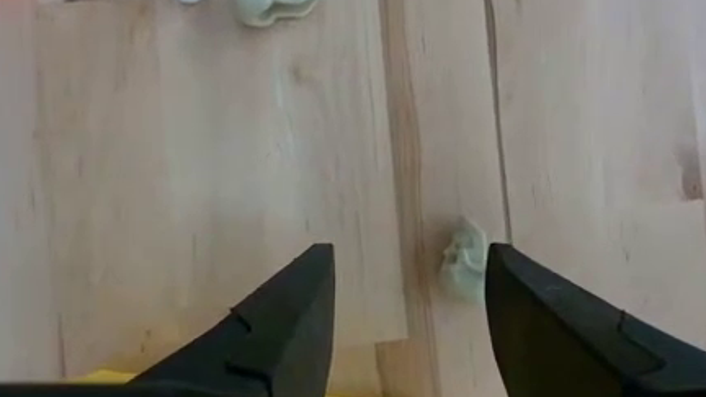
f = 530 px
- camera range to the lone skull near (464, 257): 0.207 metres.
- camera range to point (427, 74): 0.212 metres.
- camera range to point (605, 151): 0.216 metres.
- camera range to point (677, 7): 0.218 metres.
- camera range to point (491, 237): 0.213 metres.
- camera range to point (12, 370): 0.203 metres.
